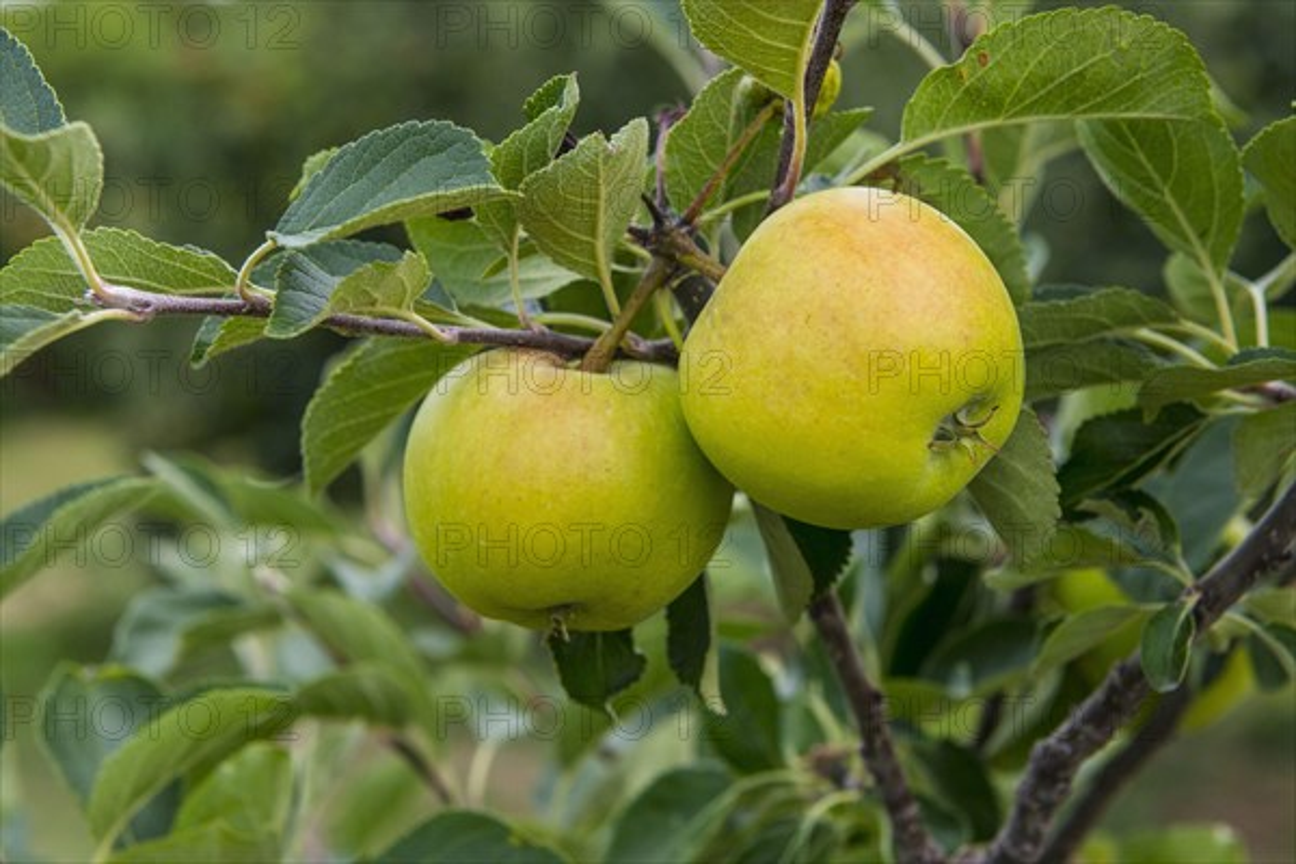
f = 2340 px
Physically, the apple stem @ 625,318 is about 3.1 centimetres in length.
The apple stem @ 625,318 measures 0.4 centimetres across.
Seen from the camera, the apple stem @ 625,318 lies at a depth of 53.6 centimetres.
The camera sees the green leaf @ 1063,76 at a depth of 53.3 centimetres.
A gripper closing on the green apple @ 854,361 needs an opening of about 7.1 centimetres.
